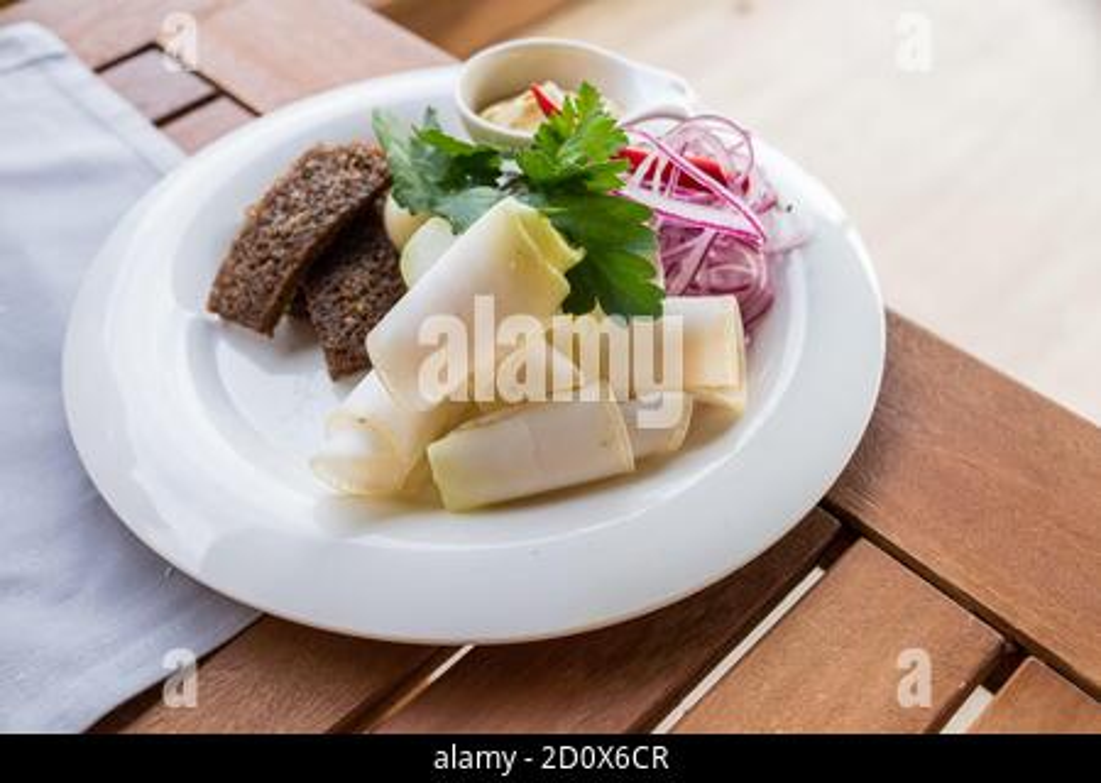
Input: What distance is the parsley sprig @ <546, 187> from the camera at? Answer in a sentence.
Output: The distance from the camera to the parsley sprig @ <546, 187> is 55.8 centimetres.
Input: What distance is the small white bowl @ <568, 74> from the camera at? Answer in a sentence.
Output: The distance from the camera to the small white bowl @ <568, 74> is 69.6 centimetres.
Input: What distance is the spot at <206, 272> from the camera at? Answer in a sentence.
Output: The distance from the camera to the spot at <206, 272> is 63.7 centimetres.
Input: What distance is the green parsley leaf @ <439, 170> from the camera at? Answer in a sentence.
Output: The distance from the camera to the green parsley leaf @ <439, 170> is 58.1 centimetres.
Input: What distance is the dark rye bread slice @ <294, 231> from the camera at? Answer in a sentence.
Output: The distance from the camera to the dark rye bread slice @ <294, 231> is 62.1 centimetres.
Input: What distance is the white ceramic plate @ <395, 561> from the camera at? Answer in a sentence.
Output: The distance from the camera to the white ceramic plate @ <395, 561> is 51.6 centimetres.
